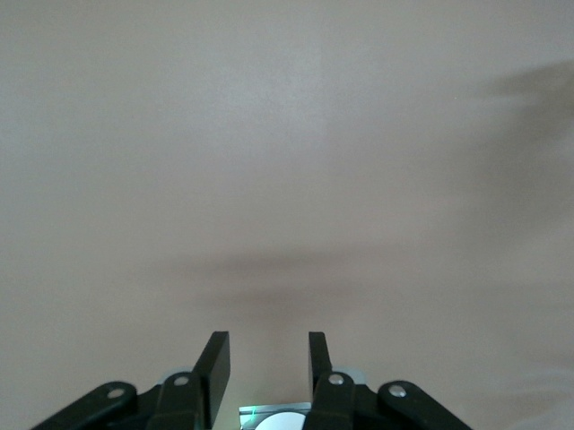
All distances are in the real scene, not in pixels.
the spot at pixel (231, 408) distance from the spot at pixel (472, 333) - 478 millimetres
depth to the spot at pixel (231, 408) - 664 millimetres
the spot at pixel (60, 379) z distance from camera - 644 millimetres
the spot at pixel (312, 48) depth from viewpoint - 557 millimetres
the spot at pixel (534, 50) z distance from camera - 565 millimetres
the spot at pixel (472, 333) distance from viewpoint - 648 millimetres
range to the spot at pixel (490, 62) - 566 millimetres
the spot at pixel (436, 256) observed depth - 621 millimetres
